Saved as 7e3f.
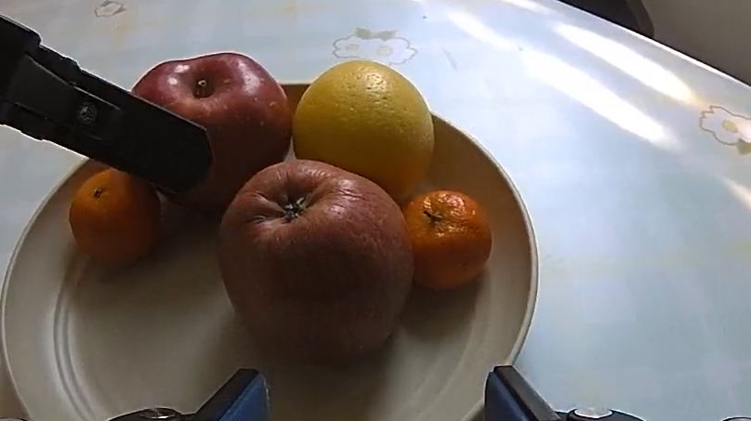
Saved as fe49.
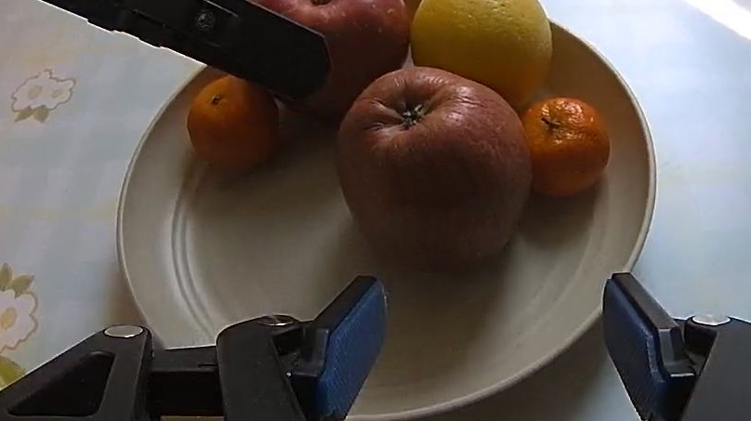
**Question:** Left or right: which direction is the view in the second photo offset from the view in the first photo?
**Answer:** Left

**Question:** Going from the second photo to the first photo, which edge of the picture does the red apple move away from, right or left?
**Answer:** Right

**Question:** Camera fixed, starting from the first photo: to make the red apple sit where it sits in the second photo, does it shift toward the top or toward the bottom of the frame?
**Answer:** Toward the top

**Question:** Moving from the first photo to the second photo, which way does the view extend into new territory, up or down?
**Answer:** Down

